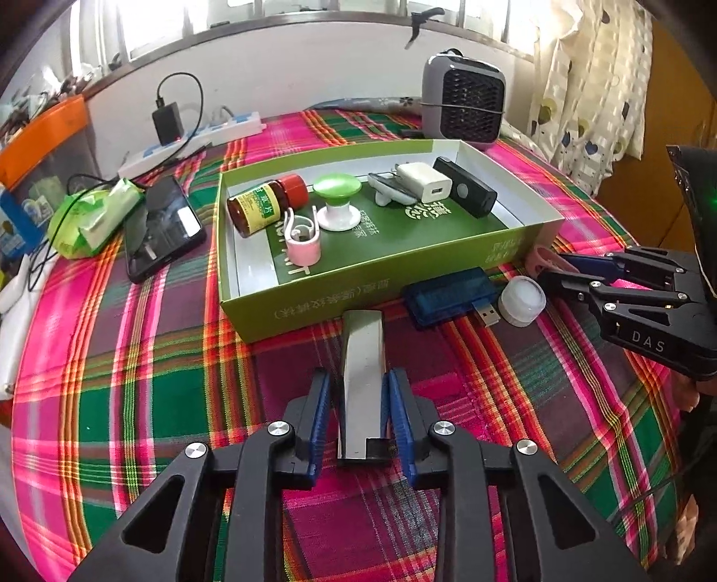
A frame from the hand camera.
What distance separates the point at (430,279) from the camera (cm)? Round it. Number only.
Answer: 15
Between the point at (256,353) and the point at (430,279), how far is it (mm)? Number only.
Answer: 99
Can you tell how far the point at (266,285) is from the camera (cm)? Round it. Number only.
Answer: 16
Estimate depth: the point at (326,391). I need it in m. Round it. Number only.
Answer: 0.10
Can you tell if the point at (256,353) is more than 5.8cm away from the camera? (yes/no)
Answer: Yes
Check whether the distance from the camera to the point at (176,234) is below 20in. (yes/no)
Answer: Yes
